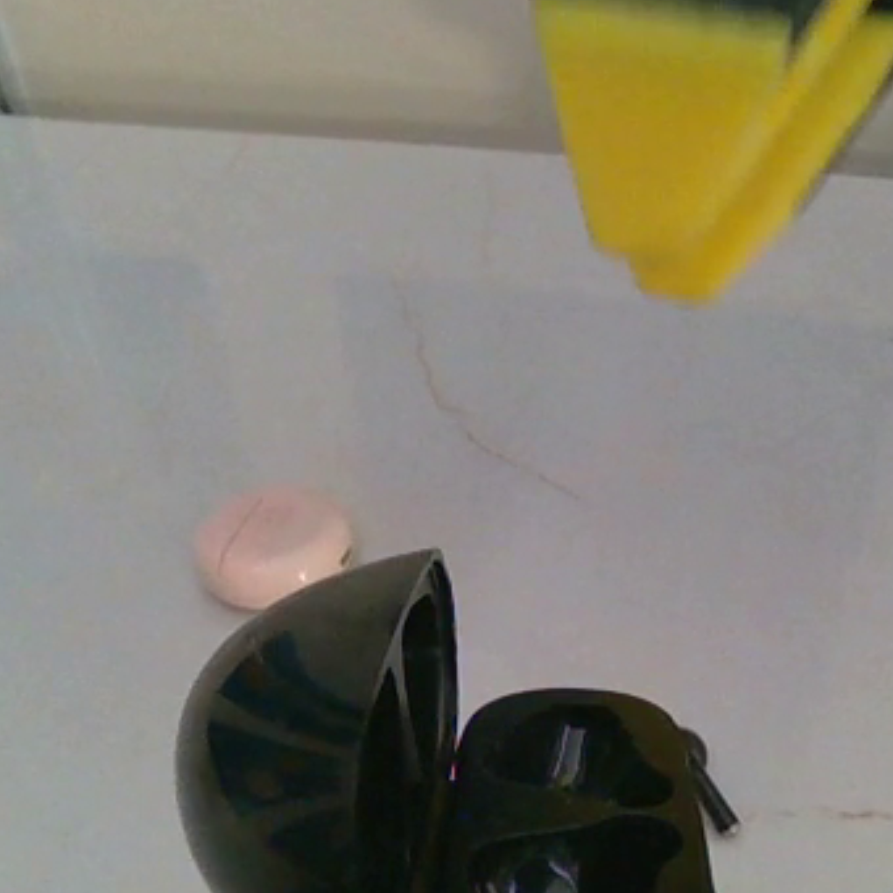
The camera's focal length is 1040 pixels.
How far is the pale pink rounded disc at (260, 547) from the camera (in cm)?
32.3
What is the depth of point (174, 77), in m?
0.687
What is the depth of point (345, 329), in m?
0.458
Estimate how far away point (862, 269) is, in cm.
49.0
